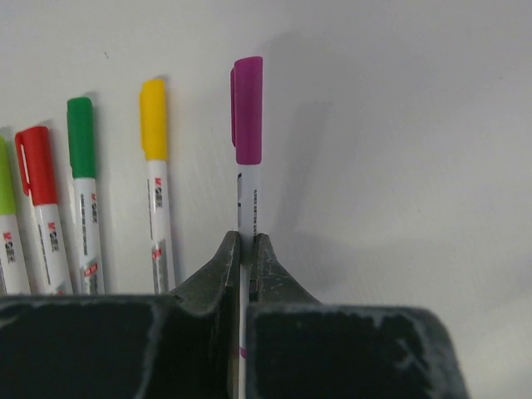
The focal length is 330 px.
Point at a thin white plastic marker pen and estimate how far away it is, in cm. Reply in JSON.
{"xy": [32, 141], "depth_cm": 16.4}
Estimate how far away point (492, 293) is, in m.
0.172
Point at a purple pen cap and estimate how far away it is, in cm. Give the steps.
Location: (246, 85)
Opposite edges: (247, 58), (247, 164)
Apparent size = 164 - 58 = 106 px
Physical size ~ 4.0 cm
Distance from the camera = focal length * physical size / apparent size = 330 * 4.0 / 106 = 12.5 cm
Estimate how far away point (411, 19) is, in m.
0.177
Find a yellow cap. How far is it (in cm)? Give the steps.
Location: (152, 95)
Opposite edges: (152, 80), (154, 159)
Apparent size = sqrt((154 - 152)**2 + (159 - 80)**2) = 79 px
Physical size ~ 4.1 cm
Distance from the camera = focal length * physical size / apparent size = 330 * 4.1 / 79 = 17.1 cm
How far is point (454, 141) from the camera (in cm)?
17.5
